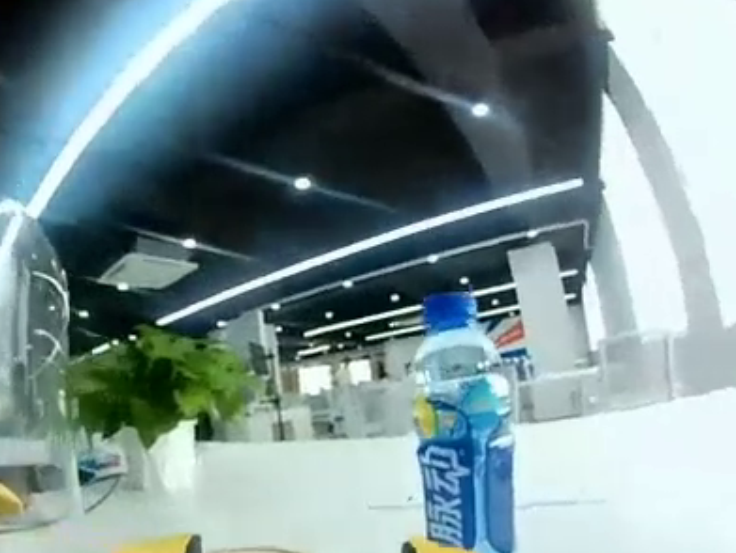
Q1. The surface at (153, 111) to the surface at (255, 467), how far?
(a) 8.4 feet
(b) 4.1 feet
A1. (a) 8.4 feet

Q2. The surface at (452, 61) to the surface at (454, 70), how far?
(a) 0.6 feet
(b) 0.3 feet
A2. (b) 0.3 feet

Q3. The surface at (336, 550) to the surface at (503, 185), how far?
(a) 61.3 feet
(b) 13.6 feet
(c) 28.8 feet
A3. (b) 13.6 feet

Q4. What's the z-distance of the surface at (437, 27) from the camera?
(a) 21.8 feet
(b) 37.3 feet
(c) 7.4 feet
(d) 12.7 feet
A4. (c) 7.4 feet

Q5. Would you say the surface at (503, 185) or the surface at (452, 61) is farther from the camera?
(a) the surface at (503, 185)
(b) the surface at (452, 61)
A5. (a) the surface at (503, 185)

